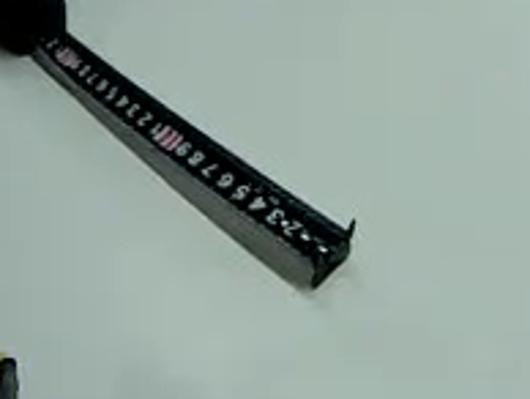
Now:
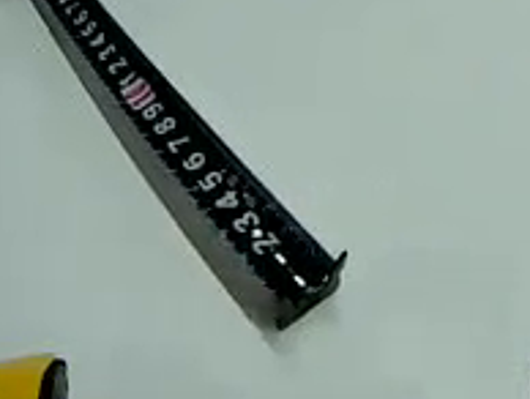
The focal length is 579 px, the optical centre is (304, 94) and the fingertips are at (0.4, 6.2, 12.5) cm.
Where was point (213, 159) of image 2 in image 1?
[240, 176]
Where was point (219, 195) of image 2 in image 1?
[251, 200]
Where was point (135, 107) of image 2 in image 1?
[168, 148]
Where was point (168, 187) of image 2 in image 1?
[212, 204]
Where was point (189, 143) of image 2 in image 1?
[218, 168]
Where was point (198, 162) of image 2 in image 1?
[228, 180]
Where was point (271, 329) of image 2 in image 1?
[307, 311]
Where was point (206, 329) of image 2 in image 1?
[247, 330]
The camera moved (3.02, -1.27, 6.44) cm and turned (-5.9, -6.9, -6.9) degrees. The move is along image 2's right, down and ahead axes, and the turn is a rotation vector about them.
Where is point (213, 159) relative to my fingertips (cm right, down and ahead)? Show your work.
Same point in image 1: (240, 176)
Lens distortion: small
Without the rotation = (240, 176) rotated by (5.9, 6.9, 6.9) degrees = (304, 112)
Shift in x = 304 - 213 = 91 px
Pixels from centre = 304 - 304 = 0 px
Depth = (focal length · move right - pixels from centre · move ahead) / shift = (579 · 3.02 - 0 · 6.44) / 91 = (1748.58 - 0) / 91 = 1748.58 / 91 = 19.2 cm
Right of the camera = (x - centre x) · depth / focal length = (213 - 304) · 19.2 / 579 = -3.0 cm
Down from the camera = (y - centre y) · depth / focal length = (159 - 94) · 19.2 / 579 = 2.2 cm
From the fingertips = (right, down, depth) - fingertips = (-3.0, 2.2, 19.2) - (0.4, 6.2, 12.5) = (-3.4, -4.0, 6.7) cm
Between the fingers? no
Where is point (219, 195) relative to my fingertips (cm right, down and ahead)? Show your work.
Same point in image 1: (251, 200)
Lens distortion: small
Without the rotation = (251, 200) rotated by (5.9, 6.9, 6.9) degrees = (312, 136)
Shift in x = 312 - 219 = 93 px
Pixels from centre = 312 - 304 = 8 px
Depth = (focal length · move right - pixels from centre · move ahead) / shift = (579 · 3.02 - 8 · 6.44) / 93 = (1748.58 - 51.52) / 93 = 1697.06 / 93 = 18.2 cm
Right of the camera = (x - centre x) · depth / focal length = (219 - 304) · 18.2 / 579 = -2.7 cm
Down from the camera = (y - centre y) · depth / focal length = (195 - 94) · 18.2 / 579 = 3.2 cm
From the fingertips = (right, down, depth) - fingertips = (-2.7, 3.2, 18.2) - (0.4, 6.2, 12.5) = (-3.1, -3.0, 5.7) cm
Between the fingers? no
